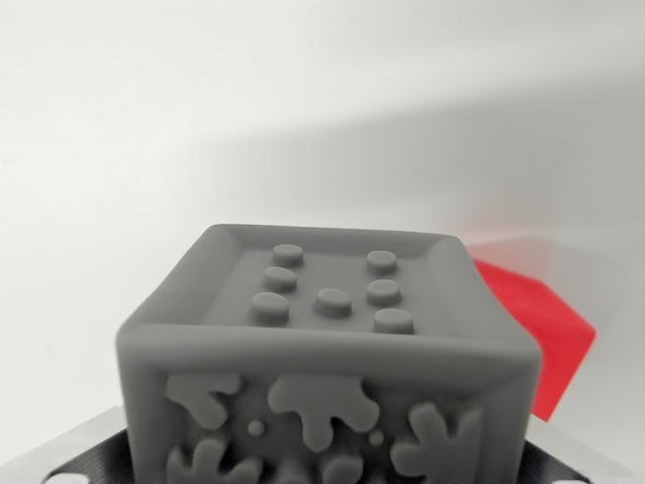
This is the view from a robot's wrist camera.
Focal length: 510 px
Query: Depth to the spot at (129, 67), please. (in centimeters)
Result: about 22.7 centimeters
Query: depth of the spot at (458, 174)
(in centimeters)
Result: about 24.5 centimeters
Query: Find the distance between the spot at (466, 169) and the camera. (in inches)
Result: about 9.6 inches
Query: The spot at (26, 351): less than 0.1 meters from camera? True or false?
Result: false
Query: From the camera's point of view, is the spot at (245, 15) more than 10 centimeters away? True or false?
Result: true
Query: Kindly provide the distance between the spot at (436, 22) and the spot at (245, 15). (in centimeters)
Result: about 8.3 centimeters
